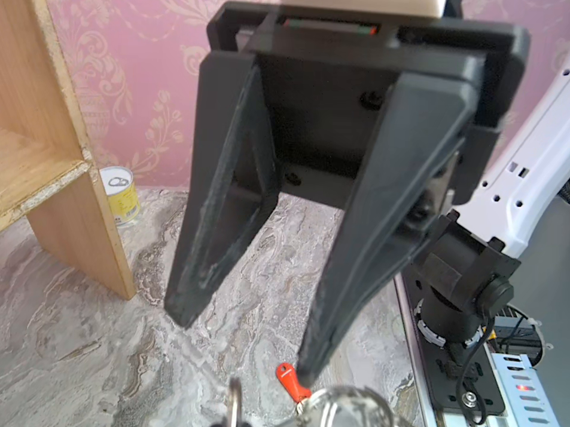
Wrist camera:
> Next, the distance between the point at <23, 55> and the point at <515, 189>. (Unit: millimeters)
Approximately 472 mm.
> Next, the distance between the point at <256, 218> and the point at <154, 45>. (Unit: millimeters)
Approximately 582 mm.
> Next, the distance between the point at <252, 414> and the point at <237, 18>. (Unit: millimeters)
Approximately 394 mm.
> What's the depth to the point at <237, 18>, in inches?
Approximately 5.7 in.
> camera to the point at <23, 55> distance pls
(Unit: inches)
Approximately 13.7 in.
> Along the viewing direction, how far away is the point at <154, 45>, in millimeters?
Approximately 635 mm.
